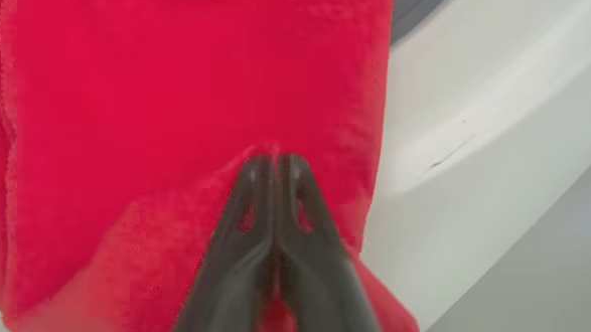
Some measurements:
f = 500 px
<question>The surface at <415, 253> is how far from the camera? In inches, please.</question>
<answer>It's roughly 12.9 in from the lens.</answer>
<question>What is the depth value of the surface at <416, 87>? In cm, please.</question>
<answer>Estimated at 23.5 cm.</answer>
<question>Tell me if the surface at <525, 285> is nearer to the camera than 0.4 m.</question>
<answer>No</answer>
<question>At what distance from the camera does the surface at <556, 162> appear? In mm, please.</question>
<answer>Approximately 283 mm.</answer>
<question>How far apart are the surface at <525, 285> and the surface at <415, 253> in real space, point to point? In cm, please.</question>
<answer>Close to 38.6 cm.</answer>
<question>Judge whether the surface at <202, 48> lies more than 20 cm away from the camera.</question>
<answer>No</answer>
